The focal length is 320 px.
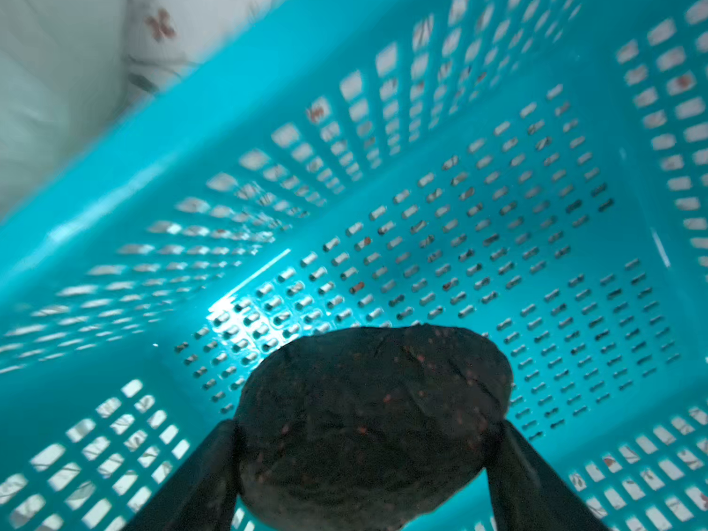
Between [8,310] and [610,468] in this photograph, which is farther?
[610,468]

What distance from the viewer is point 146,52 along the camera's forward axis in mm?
161

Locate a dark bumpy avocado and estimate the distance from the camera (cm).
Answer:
[370, 385], 7.9 cm

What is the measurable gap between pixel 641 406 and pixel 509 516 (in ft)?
0.629

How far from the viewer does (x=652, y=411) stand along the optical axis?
186mm

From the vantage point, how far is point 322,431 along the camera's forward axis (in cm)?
7.3

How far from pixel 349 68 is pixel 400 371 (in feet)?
0.230

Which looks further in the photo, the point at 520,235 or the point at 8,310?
the point at 520,235

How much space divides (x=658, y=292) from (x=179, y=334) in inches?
10.95

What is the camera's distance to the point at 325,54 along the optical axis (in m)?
0.065

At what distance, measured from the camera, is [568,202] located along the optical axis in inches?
6.52

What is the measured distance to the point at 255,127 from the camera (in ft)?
0.241

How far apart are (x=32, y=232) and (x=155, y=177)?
31mm

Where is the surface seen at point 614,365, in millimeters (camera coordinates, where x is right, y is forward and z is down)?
(156, 183, 56)

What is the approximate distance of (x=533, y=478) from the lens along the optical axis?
0.061 metres

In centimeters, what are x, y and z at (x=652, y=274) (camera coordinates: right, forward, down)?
(16.8, 17.1, 0.5)

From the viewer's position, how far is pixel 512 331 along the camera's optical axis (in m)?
0.182
